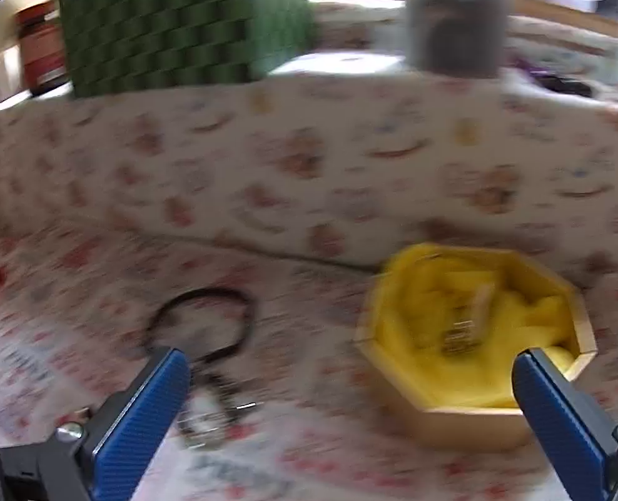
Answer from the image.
<question>Of the two, the surface at x=323, y=128 and the box at x=480, y=349, which is closest to the camera?</question>
<answer>box at x=480, y=349</answer>
<question>hey which is further back, the surface at x=394, y=67 or the surface at x=177, y=122</question>
<answer>surface at x=177, y=122</answer>
<question>From this vantage point, how far off is the surface at x=369, y=366 in mm? Digits only.</question>
<answer>186</answer>
<question>Between the surface at x=177, y=122 and the box at x=480, y=349, what's the distance in mm? Digits only.</question>
<answer>257</answer>
<question>how far the surface at x=394, y=67 from the surface at x=369, y=366
Answer in mm. Digits only.</question>
<answer>184</answer>
<question>Give me the depth of the surface at x=345, y=141. Answer in mm. Digits only.</question>
<answer>239</answer>
<question>Depth check: which is nearer the camera, the surface at x=410, y=157 or the surface at x=206, y=395?</question>
<answer>surface at x=206, y=395</answer>
